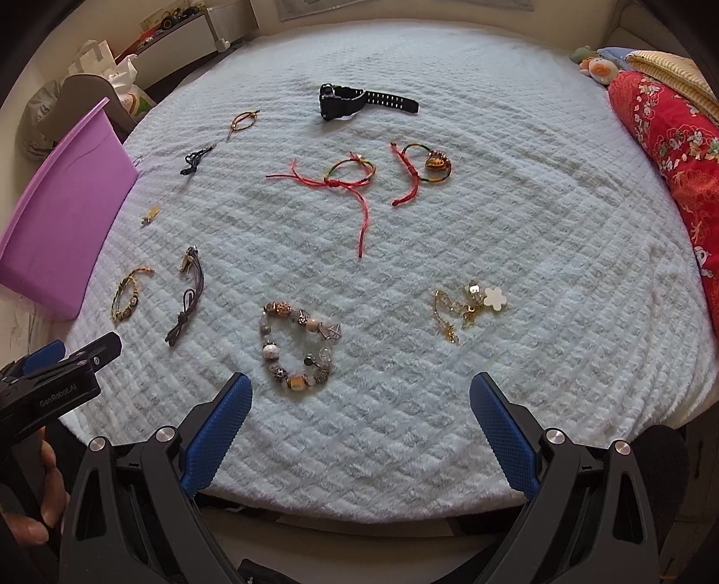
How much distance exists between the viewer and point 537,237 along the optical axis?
0.693ft

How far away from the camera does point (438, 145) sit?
0.265m

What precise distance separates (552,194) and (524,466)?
28.3cm

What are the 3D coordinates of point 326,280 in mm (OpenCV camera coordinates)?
(-27, -20, 214)

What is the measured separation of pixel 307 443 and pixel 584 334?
0.232 metres

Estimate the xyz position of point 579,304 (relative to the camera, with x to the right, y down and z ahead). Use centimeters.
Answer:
(18.7, -0.2, 18.1)

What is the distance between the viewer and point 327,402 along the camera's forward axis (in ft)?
0.591

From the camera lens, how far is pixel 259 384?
7.39 inches

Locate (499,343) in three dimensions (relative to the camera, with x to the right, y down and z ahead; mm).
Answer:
(100, 27, 182)

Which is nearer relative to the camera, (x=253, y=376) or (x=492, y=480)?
(x=492, y=480)

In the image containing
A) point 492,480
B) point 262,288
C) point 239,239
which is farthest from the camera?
point 239,239

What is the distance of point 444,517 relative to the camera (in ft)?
0.482

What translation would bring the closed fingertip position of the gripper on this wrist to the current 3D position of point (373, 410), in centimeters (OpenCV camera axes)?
(0.7, 3.3, 4.6)

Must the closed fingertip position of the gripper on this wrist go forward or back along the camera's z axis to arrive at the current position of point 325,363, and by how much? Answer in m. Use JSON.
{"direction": "forward", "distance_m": 0.060}

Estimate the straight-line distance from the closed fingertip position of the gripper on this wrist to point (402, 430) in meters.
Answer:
0.065

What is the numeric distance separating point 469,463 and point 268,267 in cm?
21.8

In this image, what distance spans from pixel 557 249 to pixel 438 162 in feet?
0.472

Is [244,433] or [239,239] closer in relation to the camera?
[244,433]

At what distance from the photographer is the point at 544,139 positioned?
0.268 meters

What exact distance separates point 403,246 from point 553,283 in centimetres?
13.4

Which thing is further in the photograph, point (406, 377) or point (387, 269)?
point (387, 269)

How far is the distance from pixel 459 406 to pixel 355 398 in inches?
2.79

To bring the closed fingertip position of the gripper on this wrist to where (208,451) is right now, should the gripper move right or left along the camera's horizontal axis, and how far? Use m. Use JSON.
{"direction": "left", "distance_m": 0.052}

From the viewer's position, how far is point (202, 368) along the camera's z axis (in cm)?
19.6

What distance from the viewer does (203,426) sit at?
0.076m

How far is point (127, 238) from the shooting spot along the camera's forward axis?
0.277 m

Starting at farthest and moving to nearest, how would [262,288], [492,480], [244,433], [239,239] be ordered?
[239,239]
[262,288]
[244,433]
[492,480]
